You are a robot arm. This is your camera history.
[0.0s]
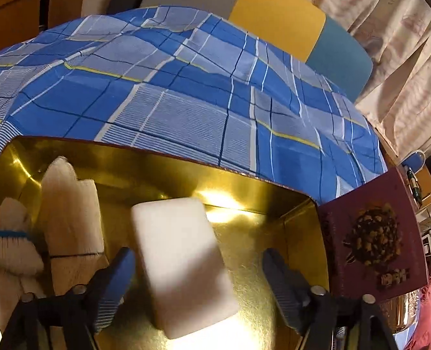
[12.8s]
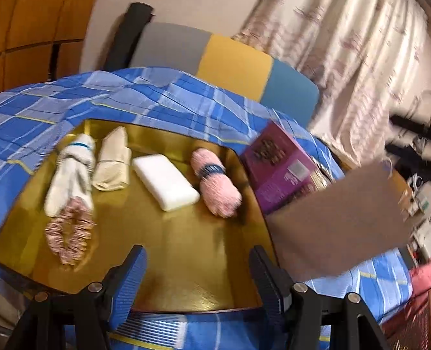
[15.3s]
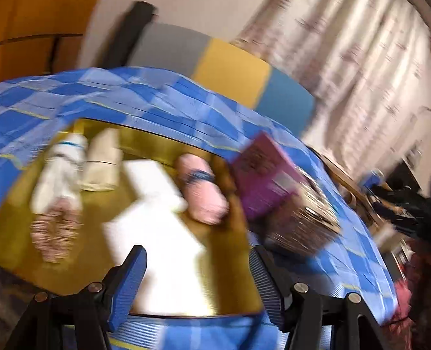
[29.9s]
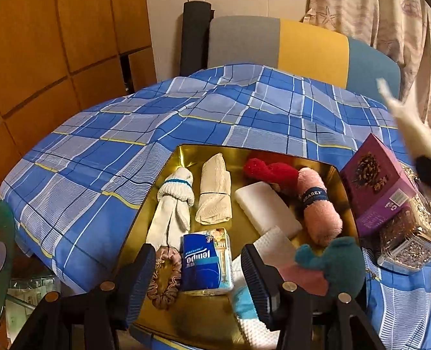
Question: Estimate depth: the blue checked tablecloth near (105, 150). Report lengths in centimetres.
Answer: 42.1 centimetres

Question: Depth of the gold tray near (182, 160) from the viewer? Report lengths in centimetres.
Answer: 34.0 centimetres

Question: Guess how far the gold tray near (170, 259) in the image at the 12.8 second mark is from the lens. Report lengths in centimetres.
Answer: 19.8 centimetres

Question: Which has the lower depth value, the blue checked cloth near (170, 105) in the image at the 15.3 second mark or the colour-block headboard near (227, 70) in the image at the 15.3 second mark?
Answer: the blue checked cloth

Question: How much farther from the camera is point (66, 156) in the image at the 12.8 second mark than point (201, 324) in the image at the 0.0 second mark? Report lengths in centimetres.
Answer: 9.9 centimetres

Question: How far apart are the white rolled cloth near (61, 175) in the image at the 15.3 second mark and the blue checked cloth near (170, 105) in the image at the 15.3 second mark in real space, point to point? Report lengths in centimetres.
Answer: 50.4 centimetres

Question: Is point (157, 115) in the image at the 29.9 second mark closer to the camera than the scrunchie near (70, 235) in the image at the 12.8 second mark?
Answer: nope

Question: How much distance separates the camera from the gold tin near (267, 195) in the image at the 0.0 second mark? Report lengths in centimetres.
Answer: 17.0 centimetres

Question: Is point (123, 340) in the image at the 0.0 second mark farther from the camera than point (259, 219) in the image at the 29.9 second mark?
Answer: nope

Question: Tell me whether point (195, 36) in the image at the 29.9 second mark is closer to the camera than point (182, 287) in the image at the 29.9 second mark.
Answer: nope

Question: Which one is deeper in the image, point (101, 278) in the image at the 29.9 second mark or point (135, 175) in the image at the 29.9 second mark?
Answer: point (135, 175) in the image at the 29.9 second mark

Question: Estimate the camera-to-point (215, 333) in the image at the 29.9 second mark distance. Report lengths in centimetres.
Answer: 16.1 centimetres

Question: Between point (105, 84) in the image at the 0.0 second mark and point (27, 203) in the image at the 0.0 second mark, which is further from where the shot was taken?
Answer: point (105, 84) in the image at the 0.0 second mark

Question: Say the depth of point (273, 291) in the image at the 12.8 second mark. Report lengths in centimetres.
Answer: 7.3 centimetres

